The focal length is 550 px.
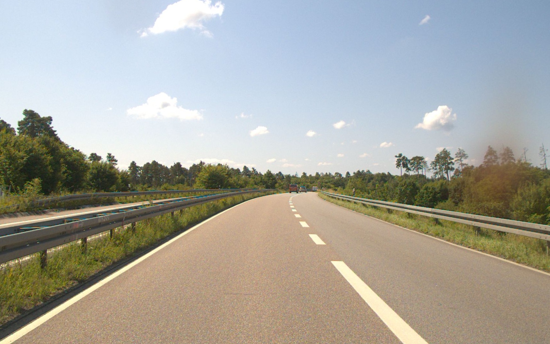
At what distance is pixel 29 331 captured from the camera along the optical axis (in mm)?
5512

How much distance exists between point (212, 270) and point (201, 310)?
2.98 metres

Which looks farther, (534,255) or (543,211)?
(543,211)

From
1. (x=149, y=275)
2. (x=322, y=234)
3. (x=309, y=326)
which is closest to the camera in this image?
(x=309, y=326)

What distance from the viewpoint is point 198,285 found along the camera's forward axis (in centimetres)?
827

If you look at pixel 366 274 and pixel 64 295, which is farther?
pixel 366 274

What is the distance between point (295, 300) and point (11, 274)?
359cm

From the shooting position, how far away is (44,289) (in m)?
7.03

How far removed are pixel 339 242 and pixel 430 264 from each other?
14.1ft

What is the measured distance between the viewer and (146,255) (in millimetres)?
11447

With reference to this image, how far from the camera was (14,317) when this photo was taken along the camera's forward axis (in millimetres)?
6022

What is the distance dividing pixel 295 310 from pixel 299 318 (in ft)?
1.37

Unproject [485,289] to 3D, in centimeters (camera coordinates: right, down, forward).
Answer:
(323, 172, 846)

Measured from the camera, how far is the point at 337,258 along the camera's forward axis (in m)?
11.6

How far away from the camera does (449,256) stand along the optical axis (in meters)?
12.3

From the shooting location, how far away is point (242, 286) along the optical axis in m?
8.24

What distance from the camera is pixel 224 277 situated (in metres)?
9.04

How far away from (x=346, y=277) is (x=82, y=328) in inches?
189

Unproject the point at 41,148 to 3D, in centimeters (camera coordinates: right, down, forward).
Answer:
(-2696, -261, 6295)

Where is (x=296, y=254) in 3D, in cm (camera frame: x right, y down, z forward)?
(48, 173, 1213)

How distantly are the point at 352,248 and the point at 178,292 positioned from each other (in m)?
6.77

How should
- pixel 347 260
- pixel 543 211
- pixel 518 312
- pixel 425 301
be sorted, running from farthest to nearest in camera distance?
pixel 543 211, pixel 347 260, pixel 425 301, pixel 518 312
